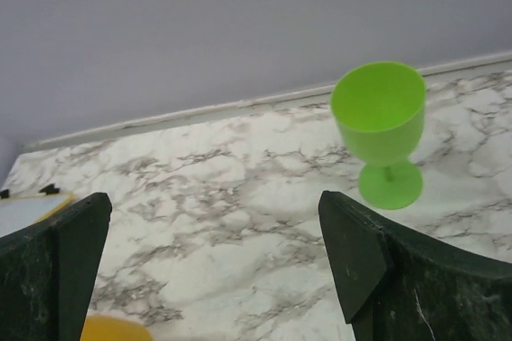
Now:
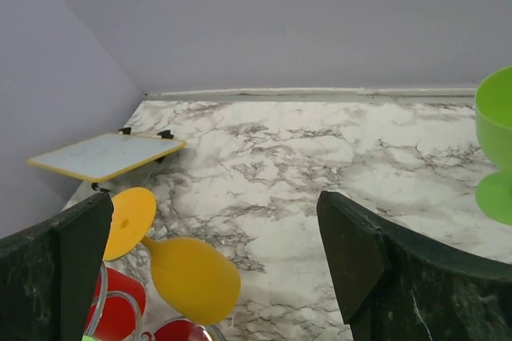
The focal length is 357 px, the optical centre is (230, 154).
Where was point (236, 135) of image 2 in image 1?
[127, 173]
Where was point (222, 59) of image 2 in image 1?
[94, 96]
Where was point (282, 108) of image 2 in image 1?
[169, 135]
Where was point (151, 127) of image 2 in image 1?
[33, 183]
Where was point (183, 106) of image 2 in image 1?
[65, 152]
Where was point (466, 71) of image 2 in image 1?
[327, 69]
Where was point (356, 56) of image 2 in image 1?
[227, 72]
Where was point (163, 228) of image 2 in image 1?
hidden
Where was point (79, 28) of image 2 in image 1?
out of view
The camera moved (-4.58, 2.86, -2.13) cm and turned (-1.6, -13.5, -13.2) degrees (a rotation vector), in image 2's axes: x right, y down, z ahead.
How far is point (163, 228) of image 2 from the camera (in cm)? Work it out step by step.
Match in image 1: hidden, so can't triangulate
Estimated depth ≈ 63.2 cm
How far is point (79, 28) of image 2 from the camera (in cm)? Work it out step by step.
Match in image 1: out of view, so can't triangulate
Estimated depth ≈ 85.6 cm
